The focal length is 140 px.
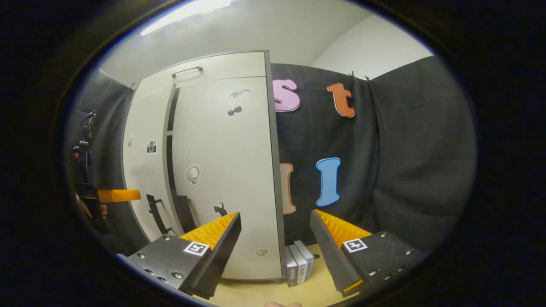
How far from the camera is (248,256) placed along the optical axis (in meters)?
0.261

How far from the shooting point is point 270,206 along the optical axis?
0.278 m

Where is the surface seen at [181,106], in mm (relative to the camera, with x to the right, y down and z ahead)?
(-232, -142, 265)

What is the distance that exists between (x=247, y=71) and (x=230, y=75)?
0.050 meters

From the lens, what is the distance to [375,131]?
68.4 centimetres

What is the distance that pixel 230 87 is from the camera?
27.8cm

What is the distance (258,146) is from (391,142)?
82.8 centimetres

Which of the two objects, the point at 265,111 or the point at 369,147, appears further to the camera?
the point at 369,147

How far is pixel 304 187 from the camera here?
2.071 feet

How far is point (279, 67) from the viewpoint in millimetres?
648

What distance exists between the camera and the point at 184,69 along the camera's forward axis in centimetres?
29.2

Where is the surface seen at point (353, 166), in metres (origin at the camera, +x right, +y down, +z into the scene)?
(0.441, 0.058, 0.670)

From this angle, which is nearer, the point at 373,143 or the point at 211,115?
the point at 211,115

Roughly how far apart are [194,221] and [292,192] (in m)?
0.462

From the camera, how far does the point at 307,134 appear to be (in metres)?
0.635

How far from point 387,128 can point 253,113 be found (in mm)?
853

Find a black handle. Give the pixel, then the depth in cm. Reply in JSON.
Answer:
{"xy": [187, 70], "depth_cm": 29.5}

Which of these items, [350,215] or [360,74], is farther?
[360,74]
